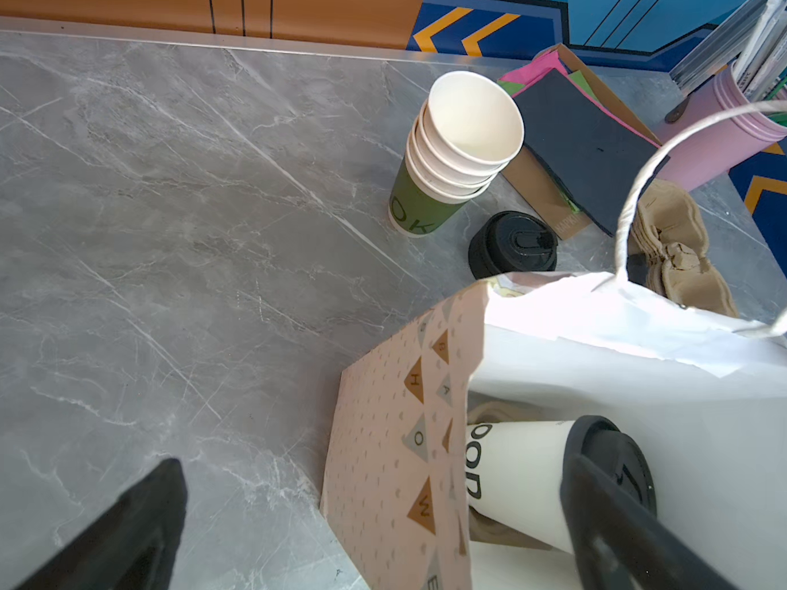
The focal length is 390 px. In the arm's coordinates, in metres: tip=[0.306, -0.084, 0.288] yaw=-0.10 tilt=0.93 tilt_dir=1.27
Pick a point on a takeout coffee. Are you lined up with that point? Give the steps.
Takeout coffee: at (517, 476)
Going straight down, the gripper lands at: (292, 462)
Gap right in the image ≈ 0.148 m
Gap up in the image ≈ -0.010 m
Image right, in the arm's axes = (cos(yaw), sin(yaw)) = (cos(-0.10), sin(-0.10)) = (0.995, -0.100)
Image up, in the arm's axes = (-sin(yaw), cos(yaw)) = (0.100, 0.995)
Move = gap right × image right + gap up × image up = 0.148 × (0.995, -0.100) + (-0.010) × (0.100, 0.995) = (0.146, -0.025) m
New position = tip + move = (0.306, -0.084) + (0.146, -0.025) = (0.452, -0.109) m
Length of the move = √(0.146² + (-0.025)²) = 0.148 m
Lined up (within 0.02 m)? 0.148 ≥ 0.02, so no
